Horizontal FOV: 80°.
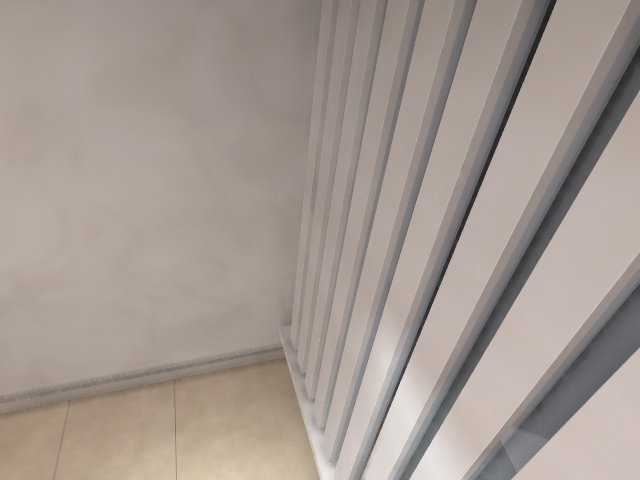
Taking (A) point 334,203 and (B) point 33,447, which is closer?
(A) point 334,203

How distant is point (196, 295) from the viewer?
215.5cm

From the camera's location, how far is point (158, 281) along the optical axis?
6.612 feet

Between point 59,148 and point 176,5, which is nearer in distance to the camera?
point 176,5

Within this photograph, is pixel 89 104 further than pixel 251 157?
No

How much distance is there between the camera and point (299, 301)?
81.18 inches

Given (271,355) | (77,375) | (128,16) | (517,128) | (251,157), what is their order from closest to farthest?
1. (517,128)
2. (128,16)
3. (251,157)
4. (77,375)
5. (271,355)

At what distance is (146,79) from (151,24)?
19.1cm

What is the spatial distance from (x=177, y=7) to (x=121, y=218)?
921mm

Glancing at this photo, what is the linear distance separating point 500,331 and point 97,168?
5.257 feet

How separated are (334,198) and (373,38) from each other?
1.793ft

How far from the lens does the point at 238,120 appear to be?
1631 millimetres

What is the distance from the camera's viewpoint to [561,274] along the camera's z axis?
0.54m

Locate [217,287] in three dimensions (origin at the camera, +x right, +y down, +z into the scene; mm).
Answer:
(-585, 271, 2167)

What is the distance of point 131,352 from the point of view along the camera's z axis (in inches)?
89.37

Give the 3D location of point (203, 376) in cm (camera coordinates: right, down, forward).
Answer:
(-77.6, 90.9, 252.6)

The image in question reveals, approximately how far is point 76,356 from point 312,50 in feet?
6.78

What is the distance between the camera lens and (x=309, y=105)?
66.39 inches

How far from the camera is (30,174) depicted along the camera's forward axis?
4.952 feet

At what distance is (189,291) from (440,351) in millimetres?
1619

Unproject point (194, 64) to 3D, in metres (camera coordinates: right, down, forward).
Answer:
(-0.480, -0.671, 1.451)

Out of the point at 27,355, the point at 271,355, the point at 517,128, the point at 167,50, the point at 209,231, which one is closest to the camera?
the point at 517,128

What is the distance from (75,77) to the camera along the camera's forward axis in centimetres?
136.1
